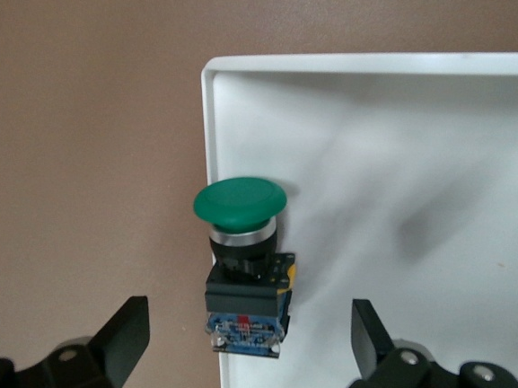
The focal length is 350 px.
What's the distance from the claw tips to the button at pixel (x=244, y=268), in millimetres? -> ~26 mm
